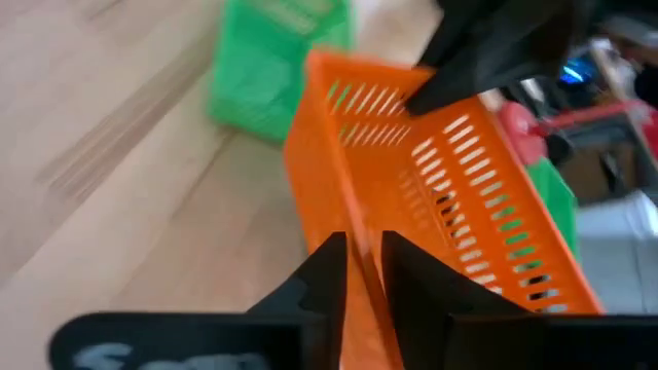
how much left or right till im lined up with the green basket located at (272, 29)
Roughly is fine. Left by 7 cm
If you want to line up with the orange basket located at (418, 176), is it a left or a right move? Right
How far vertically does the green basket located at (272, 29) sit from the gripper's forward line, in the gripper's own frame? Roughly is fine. Up by 8 cm
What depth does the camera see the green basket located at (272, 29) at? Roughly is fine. 32 cm
